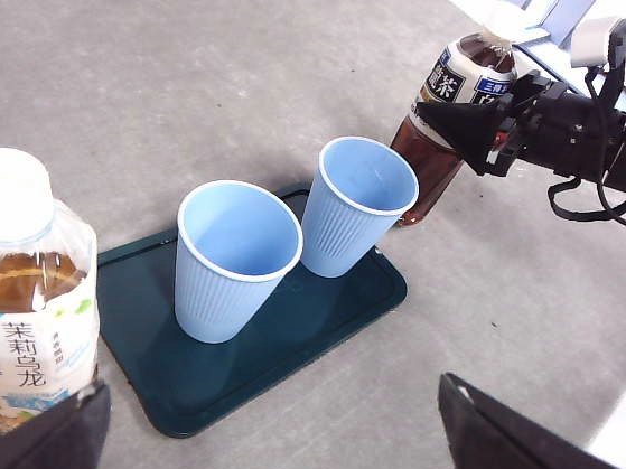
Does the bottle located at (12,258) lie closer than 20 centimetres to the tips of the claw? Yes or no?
yes
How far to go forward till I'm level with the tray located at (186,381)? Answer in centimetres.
Close to 21.6 centimetres.
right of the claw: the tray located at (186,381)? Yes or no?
no
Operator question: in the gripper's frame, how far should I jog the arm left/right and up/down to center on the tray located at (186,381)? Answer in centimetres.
Move 6.7 centimetres left and 13.6 centimetres down.
